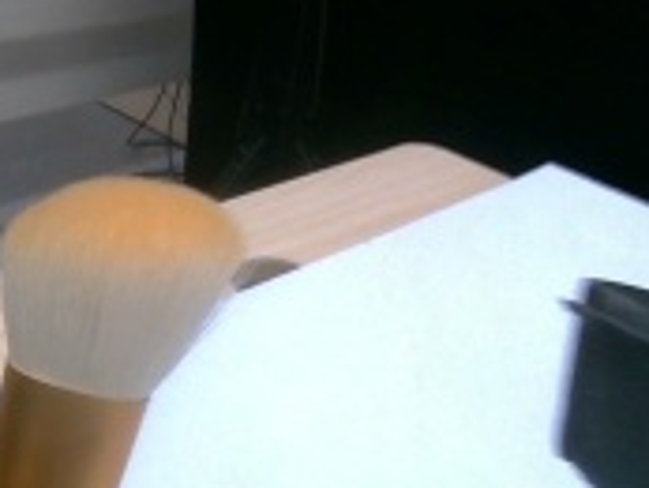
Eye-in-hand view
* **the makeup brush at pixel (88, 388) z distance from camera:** 4.4 inches.
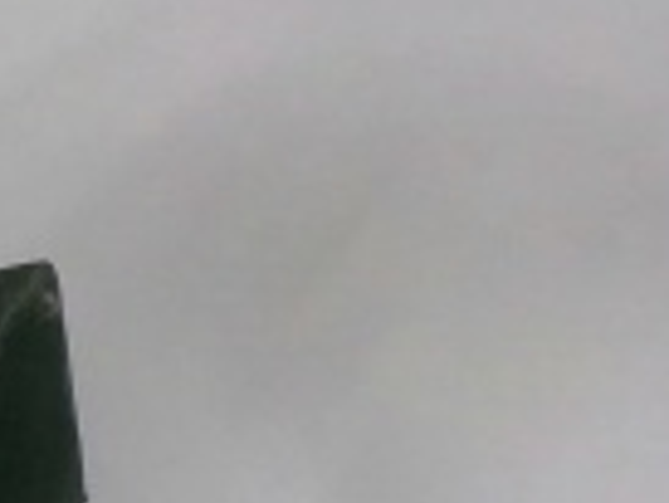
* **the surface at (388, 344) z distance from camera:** 10.7 inches.
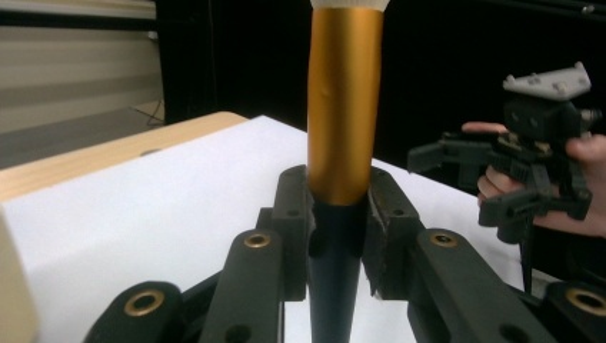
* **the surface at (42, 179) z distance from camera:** 15.0 inches.
